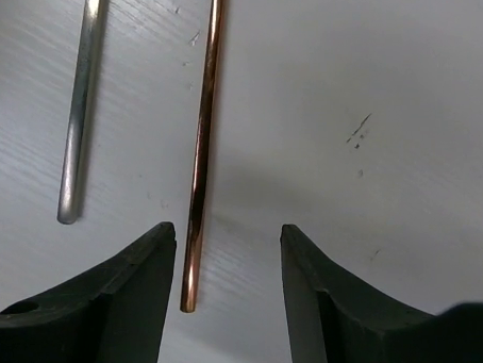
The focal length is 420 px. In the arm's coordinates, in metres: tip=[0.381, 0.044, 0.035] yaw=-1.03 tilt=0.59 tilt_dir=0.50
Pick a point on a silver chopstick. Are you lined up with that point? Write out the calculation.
Silver chopstick: pixel (84, 76)
Spot straight below the gripper: (227, 210)
Error right in the image ≈ -0.052 m
Error up in the image ≈ 0.053 m
Image right, in the arm's axes = (cos(yaw), sin(yaw)) = (cos(-1.03), sin(-1.03)) = (0.515, -0.857)
Image up, in the arm's axes = (-sin(yaw), cos(yaw)) = (0.857, 0.515)
Move = error right × image right + error up × image up = -0.052 × (0.515, -0.857) + 0.053 × (0.857, 0.515) = (0.019, 0.072) m
Target = tip + move = (0.381, 0.044) + (0.019, 0.072) = (0.400, 0.116) m
Length of the move = √(0.019² + 0.072²) = 0.074 m
Lined up (within 0.02 m)? 0.074 ≥ 0.02, so no
